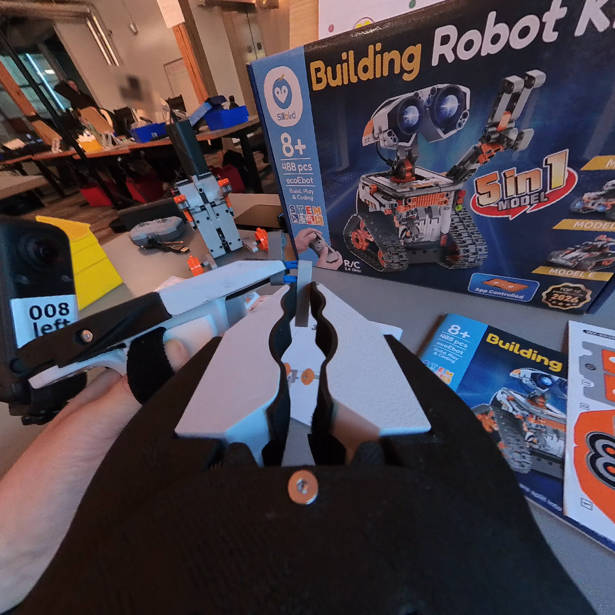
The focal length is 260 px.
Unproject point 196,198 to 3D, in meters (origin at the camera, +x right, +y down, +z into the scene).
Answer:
(-0.166, -0.164, 0.387)

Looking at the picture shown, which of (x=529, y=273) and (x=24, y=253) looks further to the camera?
(x=529, y=273)

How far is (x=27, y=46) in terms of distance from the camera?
15.215ft

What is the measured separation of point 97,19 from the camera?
481.2 centimetres

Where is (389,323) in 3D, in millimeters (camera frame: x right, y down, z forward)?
(86, 17, 270)

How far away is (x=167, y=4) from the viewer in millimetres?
2439

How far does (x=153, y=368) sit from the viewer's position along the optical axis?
126 millimetres

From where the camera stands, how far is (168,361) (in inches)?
5.06

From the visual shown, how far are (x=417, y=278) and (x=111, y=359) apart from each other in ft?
0.94

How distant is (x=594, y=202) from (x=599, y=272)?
6.1 centimetres

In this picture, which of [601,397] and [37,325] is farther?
[601,397]

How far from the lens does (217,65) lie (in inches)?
192.13

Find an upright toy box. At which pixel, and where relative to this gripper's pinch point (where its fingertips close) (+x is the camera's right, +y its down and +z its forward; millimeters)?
(449, 159), offset (115, -105, 53)

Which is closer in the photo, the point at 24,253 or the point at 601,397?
the point at 24,253

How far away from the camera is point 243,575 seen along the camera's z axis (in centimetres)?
4.0

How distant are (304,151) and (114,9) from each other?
7588 millimetres

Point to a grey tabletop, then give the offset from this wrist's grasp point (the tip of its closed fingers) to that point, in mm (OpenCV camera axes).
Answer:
[416,299], offset (123, 4, 135)

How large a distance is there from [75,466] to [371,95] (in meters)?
0.30

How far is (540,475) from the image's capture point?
0.517ft
